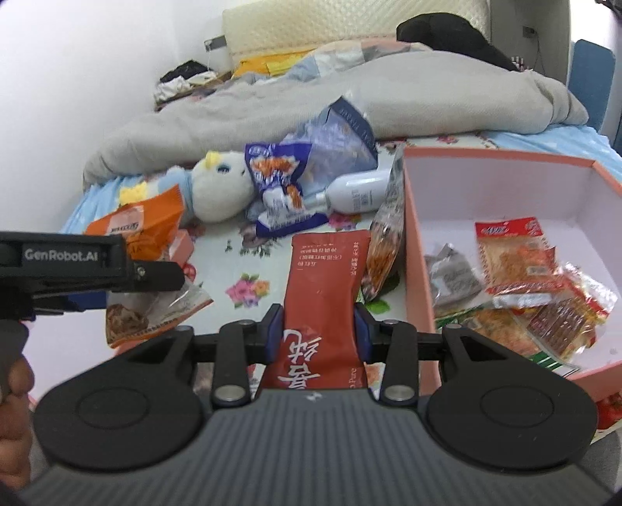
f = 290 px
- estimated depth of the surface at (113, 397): 0.045 m
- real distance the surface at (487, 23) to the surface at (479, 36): 0.921 m
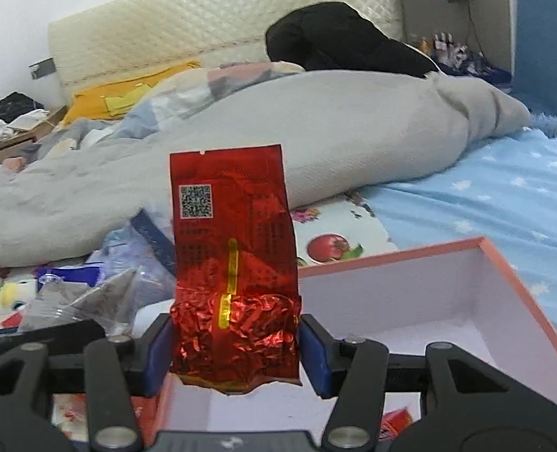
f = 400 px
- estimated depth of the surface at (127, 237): 0.532 m
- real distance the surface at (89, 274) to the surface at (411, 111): 0.673 m
